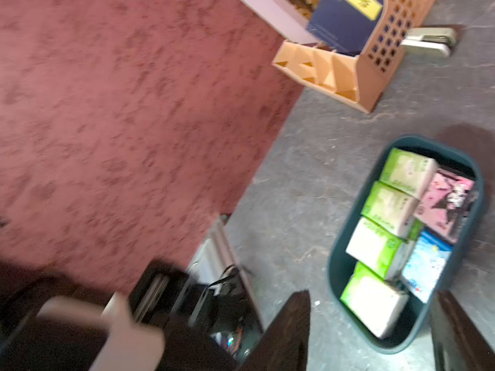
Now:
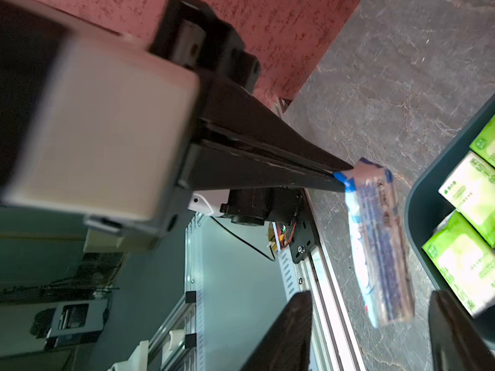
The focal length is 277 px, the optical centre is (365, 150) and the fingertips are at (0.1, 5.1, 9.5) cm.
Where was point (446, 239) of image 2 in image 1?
[354, 284]
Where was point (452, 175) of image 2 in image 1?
[353, 236]
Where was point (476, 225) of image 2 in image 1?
[371, 267]
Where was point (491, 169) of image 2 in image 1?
[375, 225]
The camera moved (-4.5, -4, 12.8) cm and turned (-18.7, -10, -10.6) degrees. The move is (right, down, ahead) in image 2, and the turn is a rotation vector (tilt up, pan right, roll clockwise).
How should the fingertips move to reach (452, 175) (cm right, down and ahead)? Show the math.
Match in image 1: (353, 236)
Lens distortion: small
With the camera's turn undone = (353, 236) rotated by (18.7, 10, 10.6) degrees = (394, 144)
Parallax in x = 394 - 452 = -58 px
Pixels from centre = 394 - 365 = 29 px
Depth = (focal length * move right - pixels from centre * move ahead) / parallax = (277 * (-4.5) - 29 * 12.8) / (-58) = (-1246.5 - 371.2) / (-58) = -1617.7 / (-58) = 27.9 cm
Right of the camera ≈ 8.8 cm
Down from the camera ≈ 2.3 cm
From the fingertips = (right, down, depth) - fingertips = (8.8, 2.3, 27.9) - (0.1, 5.1, 9.5) = (8.7, -2.8, 18.4) cm
Between the fingers? no
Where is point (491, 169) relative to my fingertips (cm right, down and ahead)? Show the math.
Match in image 1: (375, 225)
Lens distortion: small
With the camera's turn undone = (375, 225) rotated by (18.7, 10, 10.6) degrees = (418, 139)
Parallax in x = 418 - 491 = -73 px
Pixels from centre = 418 - 365 = 53 px
Depth = (focal length * move right - pixels from centre * move ahead) / parallax = (277 * (-4.5) - 53 * 12.8) / (-73) = (-1246.5 - 678.4) / (-73) = -1924.9 / (-73) = 26.4 cm
Right of the camera = (x - centre x) * depth / focal length = (491 - 365) * 26.4 / 277 = 12.0 cm
Down from the camera = (y - centre y) * depth / focal length = (169 - 150) * 26.4 / 277 = 1.8 cm
From the fingertips = (right, down, depth) - fingertips = (12.0, 1.8, 26.4) - (0.1, 5.1, 9.5) = (11.9, -3.3, 16.9) cm
Between the fingers? no
